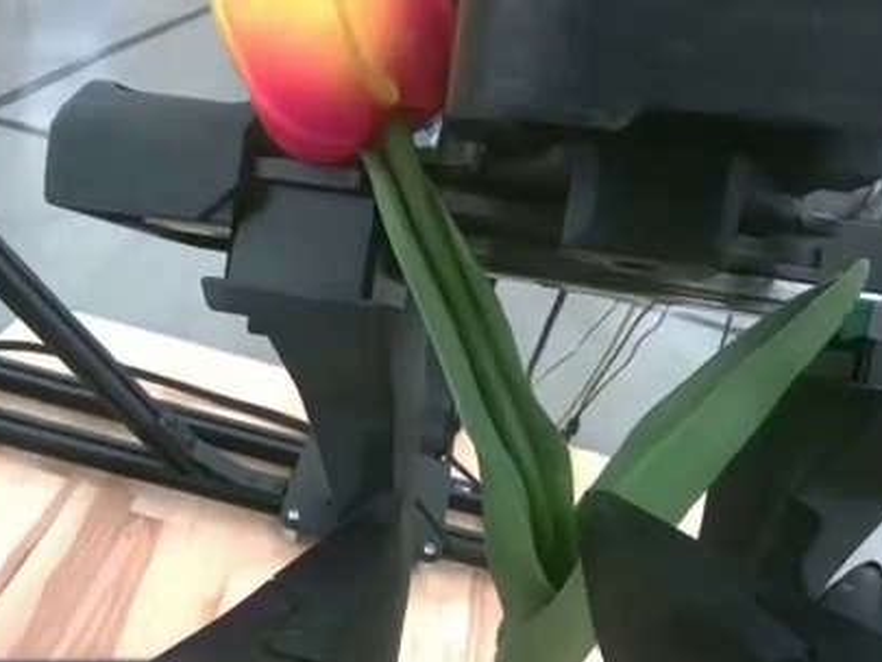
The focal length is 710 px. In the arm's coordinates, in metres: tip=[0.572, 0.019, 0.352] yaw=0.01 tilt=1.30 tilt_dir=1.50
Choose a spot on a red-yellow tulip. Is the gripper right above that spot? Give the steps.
Red-yellow tulip: pixel (340, 68)
Where the gripper would land: (494, 515)
Gap right in the image ≈ -0.038 m
Gap up in the image ≈ 0.023 m
Image right, in the arm's axes = (cos(yaw), sin(yaw)) = (cos(0.01), sin(0.01)) = (1.000, 0.010)
Image up, in the arm's axes = (-sin(yaw), cos(yaw)) = (-0.010, 1.000)
Move = gap right × image right + gap up × image up = -0.038 × (1.000, 0.010) + 0.023 × (-0.010, 1.000) = (-0.038, 0.023) m
Goal = tip + move = (0.572, 0.019) + (-0.038, 0.023) = (0.534, 0.042) m
Length of the move = √((-0.038)² + 0.023²) = 0.044 m
Lined up (within 0.02 m)? 0.044 ≥ 0.02, so no
